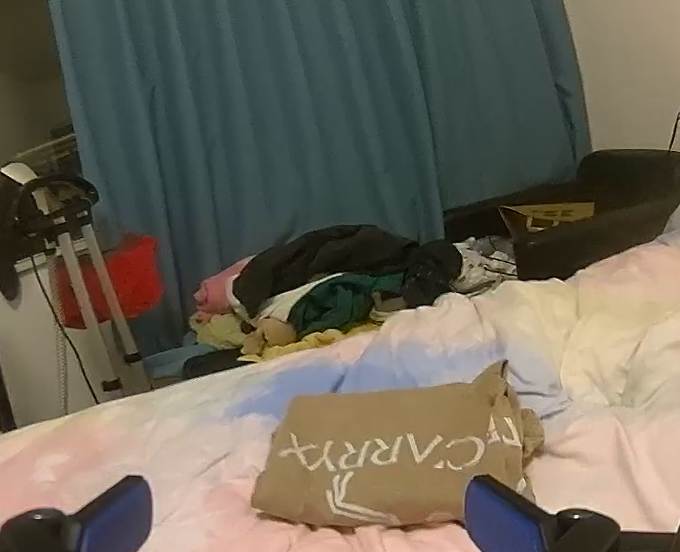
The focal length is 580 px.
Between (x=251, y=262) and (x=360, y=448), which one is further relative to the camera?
(x=251, y=262)

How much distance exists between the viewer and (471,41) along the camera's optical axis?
1886 mm

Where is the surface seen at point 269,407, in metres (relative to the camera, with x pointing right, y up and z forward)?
(-0.091, -0.171, 0.741)

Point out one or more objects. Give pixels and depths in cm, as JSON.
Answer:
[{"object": "curtain", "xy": [300, 41], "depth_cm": 180.5}]

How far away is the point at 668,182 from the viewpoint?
155.8 centimetres

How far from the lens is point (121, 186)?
1.751 m

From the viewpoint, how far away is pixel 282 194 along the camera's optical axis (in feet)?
6.189

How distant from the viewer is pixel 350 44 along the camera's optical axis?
5.970 feet

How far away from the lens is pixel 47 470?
703mm

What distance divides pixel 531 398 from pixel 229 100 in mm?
1482

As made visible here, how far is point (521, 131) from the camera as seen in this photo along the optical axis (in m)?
1.986

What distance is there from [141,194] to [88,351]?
536 mm

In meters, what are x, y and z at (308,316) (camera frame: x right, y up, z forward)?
(-0.081, -0.103, 1.482)

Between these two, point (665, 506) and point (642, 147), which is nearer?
point (665, 506)

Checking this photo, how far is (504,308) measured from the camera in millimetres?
832

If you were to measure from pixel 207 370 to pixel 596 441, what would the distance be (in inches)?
46.85

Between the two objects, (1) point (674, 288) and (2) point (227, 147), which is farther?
(2) point (227, 147)

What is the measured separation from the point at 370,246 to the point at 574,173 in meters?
1.012
